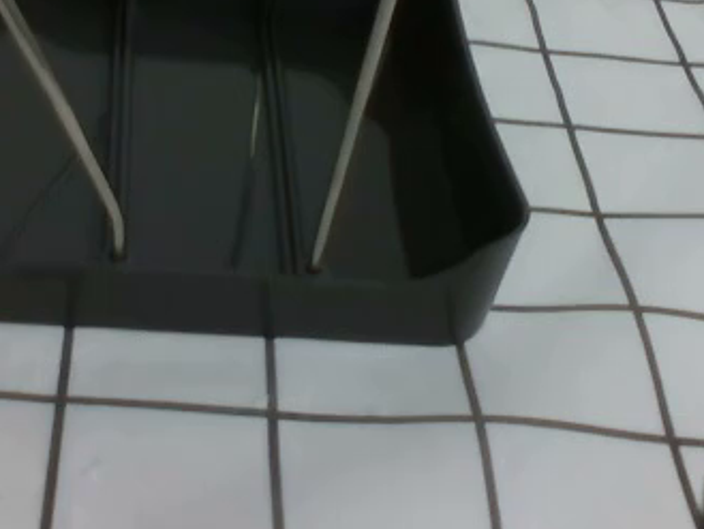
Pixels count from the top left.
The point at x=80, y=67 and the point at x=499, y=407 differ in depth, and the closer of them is the point at x=499, y=407.
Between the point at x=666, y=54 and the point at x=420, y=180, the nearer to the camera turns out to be the point at x=420, y=180.
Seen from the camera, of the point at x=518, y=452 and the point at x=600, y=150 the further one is the point at x=600, y=150.
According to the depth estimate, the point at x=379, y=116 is 0.393 meters from the camera.
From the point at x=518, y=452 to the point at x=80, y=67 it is 0.172 meters.
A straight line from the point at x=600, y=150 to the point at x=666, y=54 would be 0.067 meters long.
